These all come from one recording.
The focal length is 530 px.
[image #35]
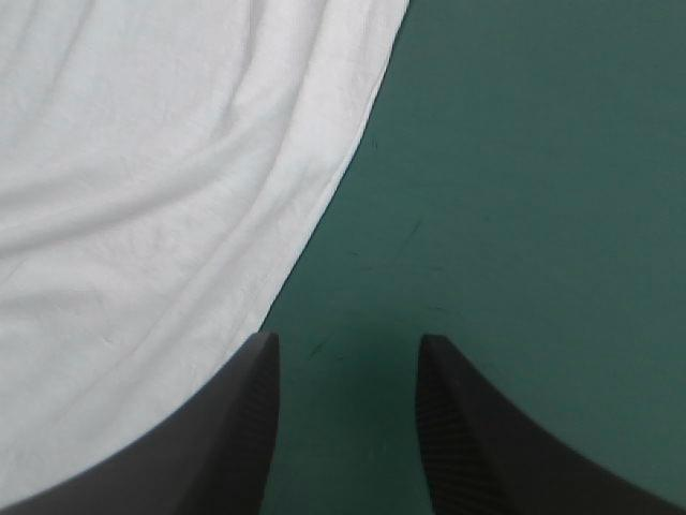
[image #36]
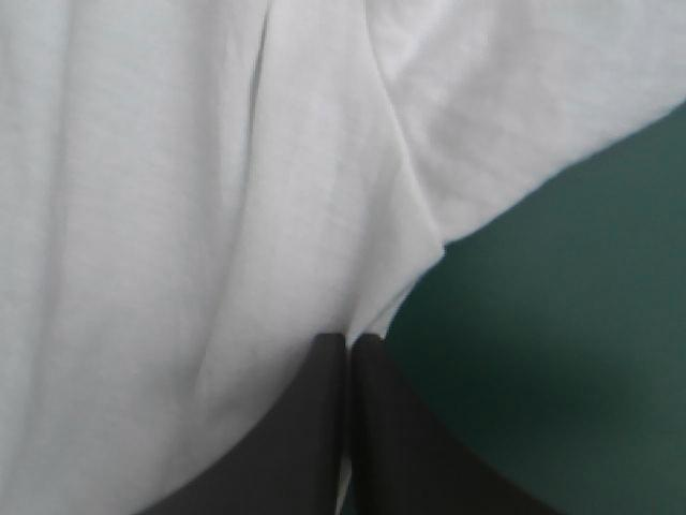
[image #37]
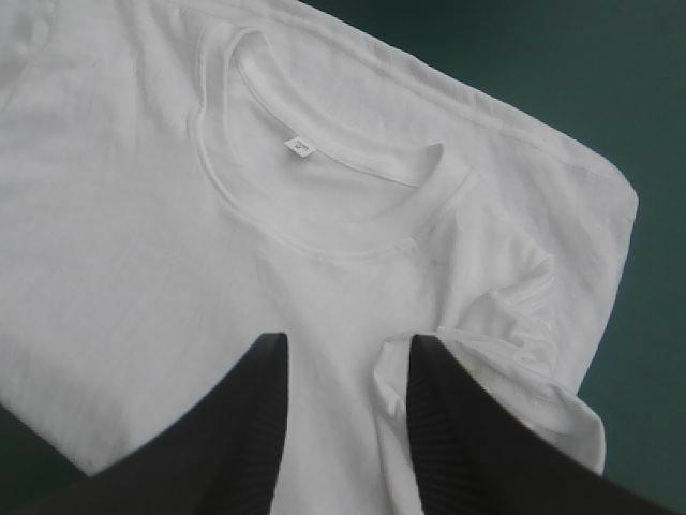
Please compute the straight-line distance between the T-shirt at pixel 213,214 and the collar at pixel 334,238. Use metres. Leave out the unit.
0.076
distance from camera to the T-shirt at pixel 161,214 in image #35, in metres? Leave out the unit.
0.294
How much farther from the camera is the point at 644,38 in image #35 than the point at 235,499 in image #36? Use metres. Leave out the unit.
0.239
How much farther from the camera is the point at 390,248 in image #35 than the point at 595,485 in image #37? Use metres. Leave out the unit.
0.217
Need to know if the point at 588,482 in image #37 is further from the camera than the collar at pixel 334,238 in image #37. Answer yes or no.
No
